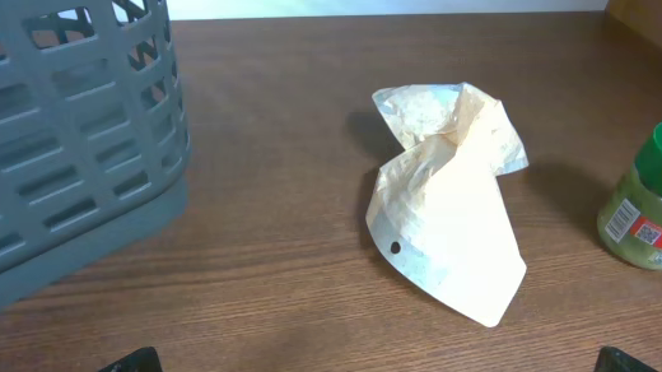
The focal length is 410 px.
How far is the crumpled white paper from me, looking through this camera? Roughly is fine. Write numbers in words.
twenty-four centimetres
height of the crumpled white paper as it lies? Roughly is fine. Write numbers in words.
eight centimetres
